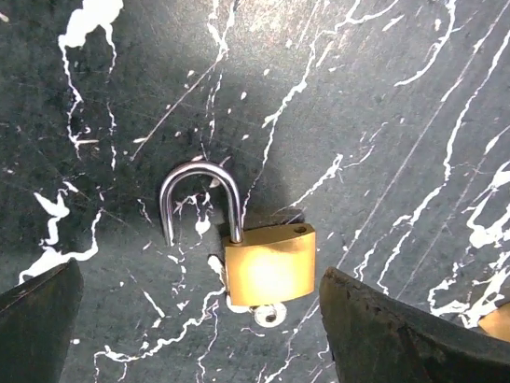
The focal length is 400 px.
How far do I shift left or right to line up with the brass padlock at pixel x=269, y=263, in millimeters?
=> right by 29 mm
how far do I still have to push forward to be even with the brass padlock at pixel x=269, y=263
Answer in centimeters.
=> approximately 0.9 cm
